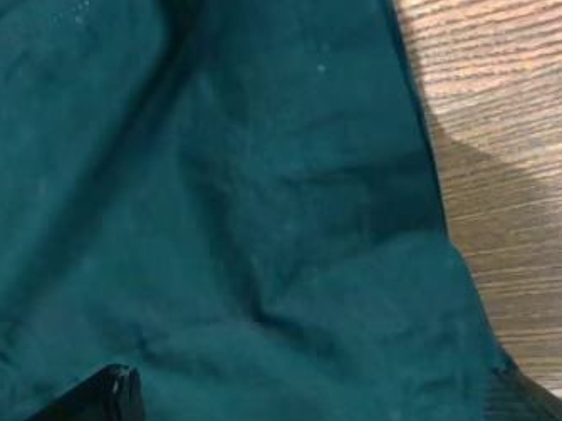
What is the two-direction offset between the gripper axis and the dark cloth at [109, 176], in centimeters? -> Left: 9.2 centimetres; down: 2.4 centimetres.
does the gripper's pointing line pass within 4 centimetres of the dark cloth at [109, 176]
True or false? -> False.
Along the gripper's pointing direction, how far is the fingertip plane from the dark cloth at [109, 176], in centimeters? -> 15.3 centimetres.
